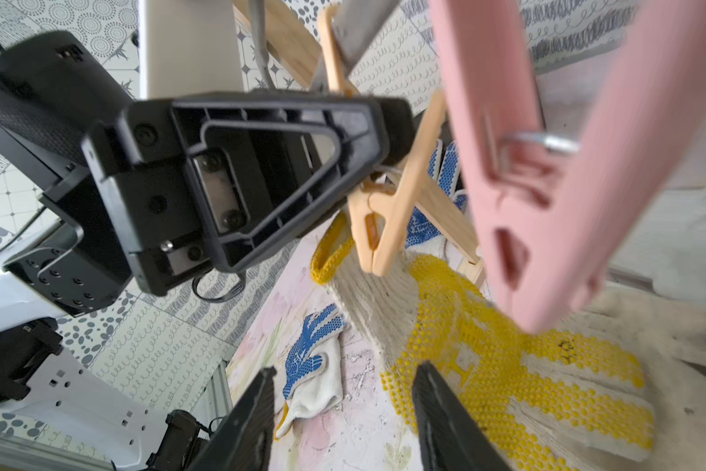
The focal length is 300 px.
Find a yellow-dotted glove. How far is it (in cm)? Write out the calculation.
Position in the image: (552, 392)
Edge pixels: (337, 302), (650, 450)
Span in pixels = √((650 - 337)² + (450 - 302)²) = 346 px
Physical span ≈ 19.2 cm
Depth = focal length · physical span / span in pixels = 300 · 19.2 / 346 = 16.6 cm
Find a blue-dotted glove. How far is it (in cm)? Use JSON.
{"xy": [323, 324], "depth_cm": 49.2}
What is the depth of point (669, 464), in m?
0.17
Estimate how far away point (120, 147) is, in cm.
10.9
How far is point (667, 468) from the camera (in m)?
0.17
